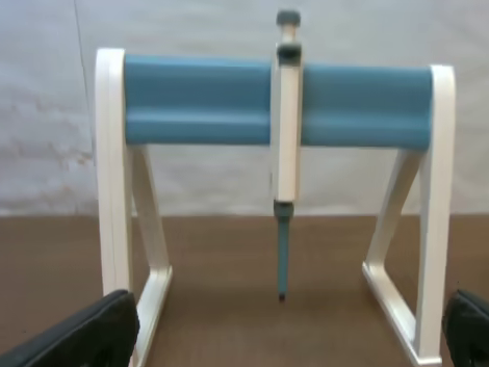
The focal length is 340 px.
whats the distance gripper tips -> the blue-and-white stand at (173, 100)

23.1 cm.

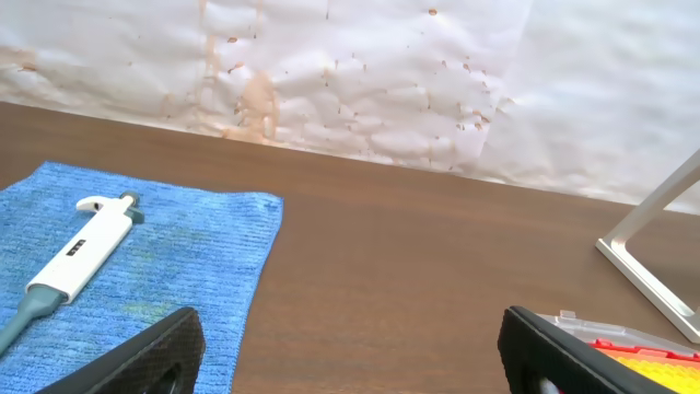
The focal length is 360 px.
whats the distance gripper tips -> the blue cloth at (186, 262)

28.5 cm.

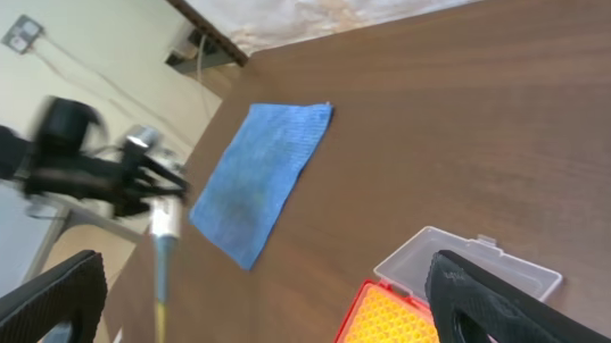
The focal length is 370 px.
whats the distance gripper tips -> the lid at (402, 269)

30.3 cm.

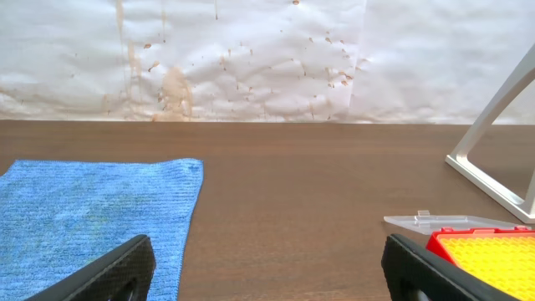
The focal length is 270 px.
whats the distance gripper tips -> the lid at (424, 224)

33.7 cm.

